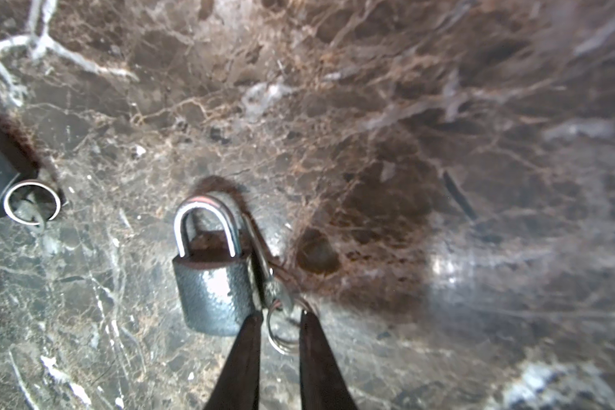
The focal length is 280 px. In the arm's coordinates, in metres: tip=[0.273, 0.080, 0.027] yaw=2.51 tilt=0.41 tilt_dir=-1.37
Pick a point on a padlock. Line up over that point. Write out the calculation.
Padlock: at (215, 278)
Spot straight below the gripper: (286, 299)
Error right in the image ≈ -0.022 m
Error up in the image ≈ 0.012 m
Image right, in the arm's axes = (cos(yaw), sin(yaw)) = (cos(2.51), sin(2.51)) = (-0.807, 0.590)
Image up, in the arm's axes = (-sin(yaw), cos(yaw)) = (-0.590, -0.807)
Move = error right × image right + error up × image up = -0.022 × (-0.807, 0.590) + 0.012 × (-0.590, -0.807) = (0.011, -0.023) m
New position = tip + move = (0.273, 0.080) + (0.011, -0.023) = (0.284, 0.057) m
Length of the move = √(0.011² + (-0.023)²) = 0.025 m
Lined up to begin with (within 0.02 m)? 0.025 ≥ 0.02, so no
